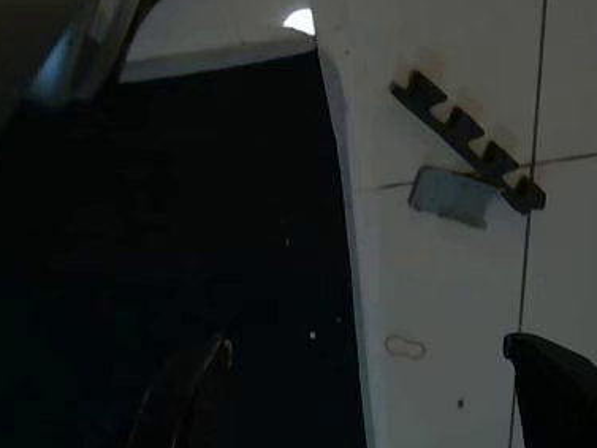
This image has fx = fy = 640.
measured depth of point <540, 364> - 9.9 centimeters
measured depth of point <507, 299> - 72.8 centimeters
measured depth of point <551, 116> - 63.7 centimeters
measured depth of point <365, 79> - 59.5 centimeters
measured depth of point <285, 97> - 59.1 centimeters
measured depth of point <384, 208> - 65.3 centimeters
